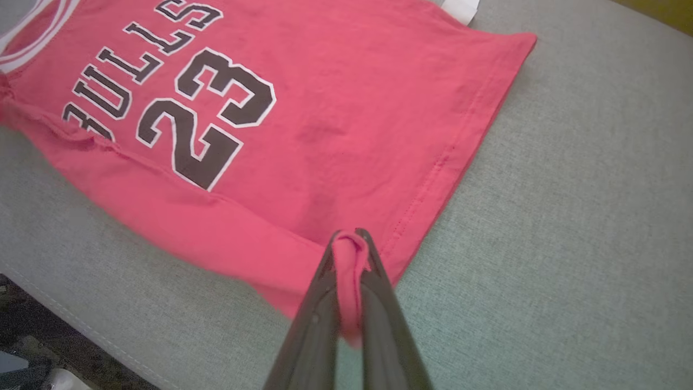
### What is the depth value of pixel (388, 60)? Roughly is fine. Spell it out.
twenty centimetres

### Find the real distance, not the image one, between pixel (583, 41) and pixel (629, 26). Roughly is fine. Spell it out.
eight centimetres

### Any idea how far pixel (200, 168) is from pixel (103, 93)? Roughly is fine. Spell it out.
eleven centimetres

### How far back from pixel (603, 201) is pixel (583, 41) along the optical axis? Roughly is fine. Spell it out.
four centimetres

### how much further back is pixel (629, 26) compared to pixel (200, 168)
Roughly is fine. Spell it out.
five centimetres

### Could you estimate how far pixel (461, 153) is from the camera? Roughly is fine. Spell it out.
eighteen centimetres

